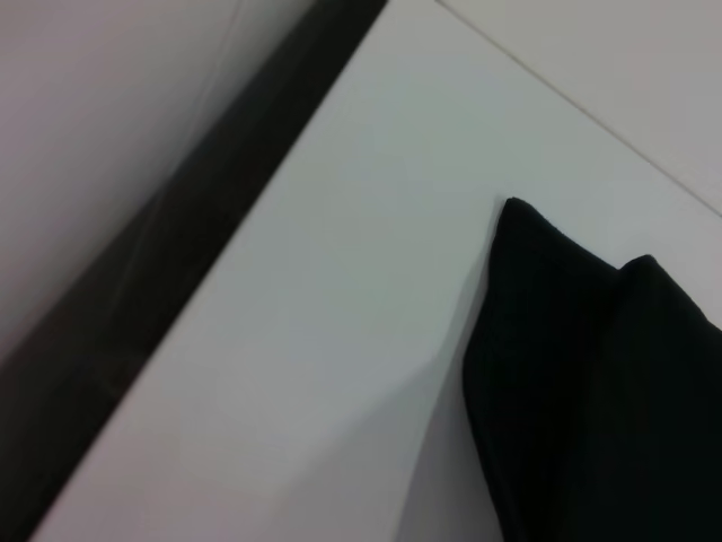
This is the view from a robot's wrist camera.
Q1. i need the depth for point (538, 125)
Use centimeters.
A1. 37.8

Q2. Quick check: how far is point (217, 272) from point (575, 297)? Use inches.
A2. 6.8

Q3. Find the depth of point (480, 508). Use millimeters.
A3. 240

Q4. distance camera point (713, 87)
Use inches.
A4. 20.4

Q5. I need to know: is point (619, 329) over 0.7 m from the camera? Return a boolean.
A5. false

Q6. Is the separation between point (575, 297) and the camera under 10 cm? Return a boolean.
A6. false

